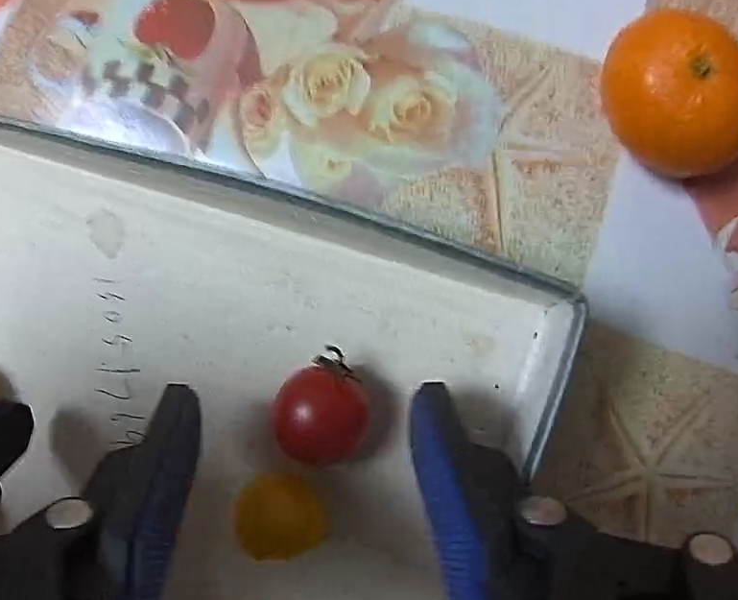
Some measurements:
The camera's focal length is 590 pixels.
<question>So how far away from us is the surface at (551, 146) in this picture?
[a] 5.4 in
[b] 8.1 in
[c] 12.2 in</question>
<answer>a</answer>
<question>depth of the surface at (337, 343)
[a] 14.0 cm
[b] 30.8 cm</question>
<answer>a</answer>
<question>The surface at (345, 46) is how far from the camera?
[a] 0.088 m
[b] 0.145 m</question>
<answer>b</answer>
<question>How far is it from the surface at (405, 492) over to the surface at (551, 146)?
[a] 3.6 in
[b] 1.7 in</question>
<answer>a</answer>
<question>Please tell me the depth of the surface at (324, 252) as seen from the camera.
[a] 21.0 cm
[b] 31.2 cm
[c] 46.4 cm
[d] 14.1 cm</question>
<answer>d</answer>
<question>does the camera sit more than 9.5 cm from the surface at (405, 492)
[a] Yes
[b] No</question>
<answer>a</answer>
